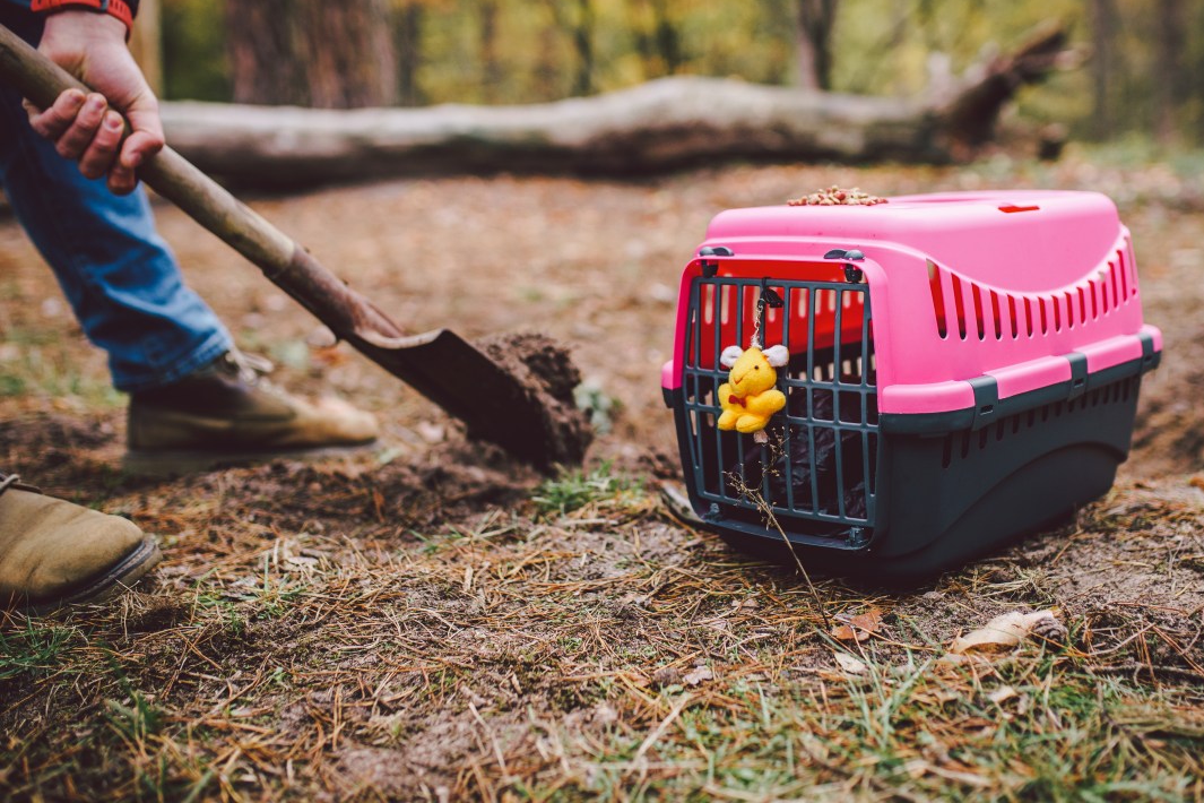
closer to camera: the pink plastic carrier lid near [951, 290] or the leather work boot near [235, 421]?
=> pink plastic carrier lid
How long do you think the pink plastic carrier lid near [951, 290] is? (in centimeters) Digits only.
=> 41.3
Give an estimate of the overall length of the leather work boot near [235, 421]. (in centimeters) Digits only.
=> 31.3
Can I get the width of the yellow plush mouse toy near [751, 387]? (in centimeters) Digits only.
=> 5.4
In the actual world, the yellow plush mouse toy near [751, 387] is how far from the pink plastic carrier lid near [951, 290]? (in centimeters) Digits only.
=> 19.4
